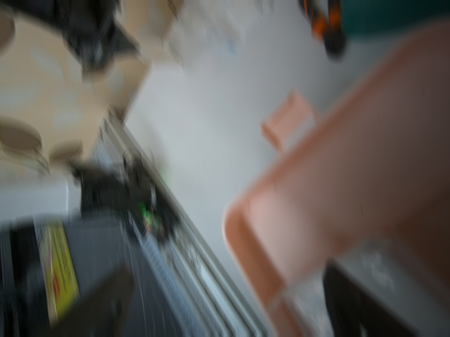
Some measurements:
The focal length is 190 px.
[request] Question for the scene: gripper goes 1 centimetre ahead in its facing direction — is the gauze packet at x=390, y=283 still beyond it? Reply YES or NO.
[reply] YES
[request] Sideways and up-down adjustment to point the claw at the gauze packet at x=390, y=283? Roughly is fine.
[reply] Jog 11 centimetres right and 4 centimetres down.
